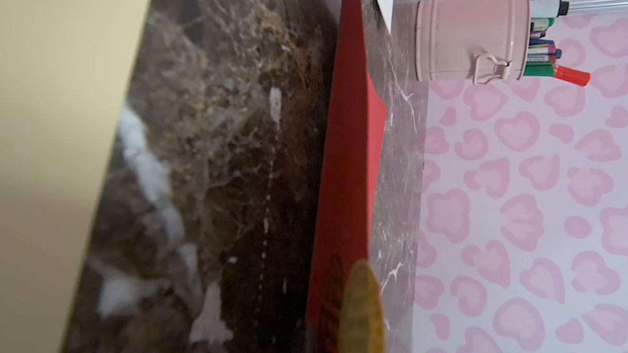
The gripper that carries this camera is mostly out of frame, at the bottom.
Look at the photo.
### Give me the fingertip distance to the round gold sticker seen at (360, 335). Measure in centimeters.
Around 3.1 cm

